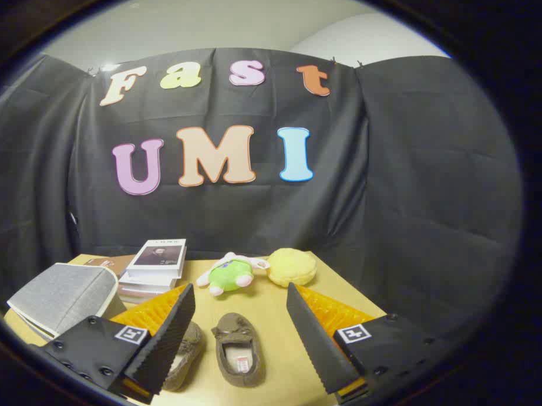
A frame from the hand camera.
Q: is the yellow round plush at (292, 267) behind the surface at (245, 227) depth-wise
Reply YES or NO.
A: NO
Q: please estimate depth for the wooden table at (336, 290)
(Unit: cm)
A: 53.6 cm, roughly.
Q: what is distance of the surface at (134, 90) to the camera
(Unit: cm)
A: Estimated at 72.2 cm.
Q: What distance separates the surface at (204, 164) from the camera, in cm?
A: Looks like 87.4 cm.
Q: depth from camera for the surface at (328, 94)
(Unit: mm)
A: Approximately 968 mm.
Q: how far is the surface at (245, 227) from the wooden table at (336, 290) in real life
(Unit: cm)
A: It's about 56.9 cm.
